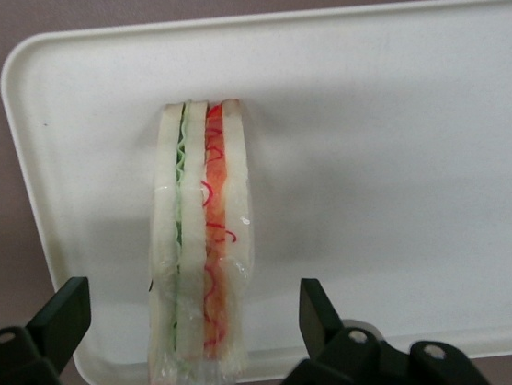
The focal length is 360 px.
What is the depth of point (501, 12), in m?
0.215
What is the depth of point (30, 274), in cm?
25.7
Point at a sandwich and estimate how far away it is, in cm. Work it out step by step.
Pixel: (202, 238)
Edges: (150, 241), (252, 243)
Span in the image = sqrt((252 - 150)^2 + (243 - 241)^2) = 102 px
Actual span: about 5.1 cm
Depth = focal length * actual span / span in the image = 360 * 5.1 / 102 = 18.0 cm
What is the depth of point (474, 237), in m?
0.262
